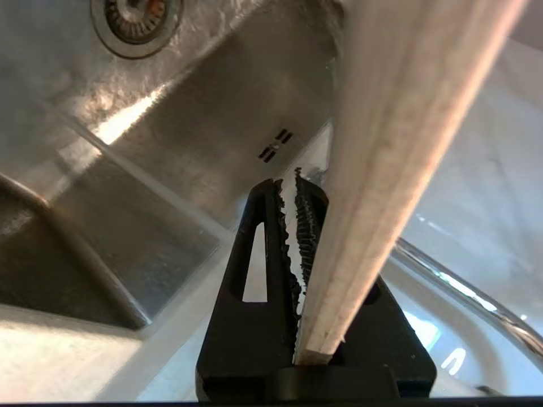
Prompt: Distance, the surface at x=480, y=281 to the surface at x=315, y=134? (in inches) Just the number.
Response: 11.0

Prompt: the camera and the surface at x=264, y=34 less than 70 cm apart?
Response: yes

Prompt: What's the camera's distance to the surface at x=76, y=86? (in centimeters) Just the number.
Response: 38.8

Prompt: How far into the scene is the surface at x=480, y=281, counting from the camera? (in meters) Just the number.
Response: 0.468

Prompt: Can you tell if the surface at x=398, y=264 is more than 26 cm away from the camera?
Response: yes

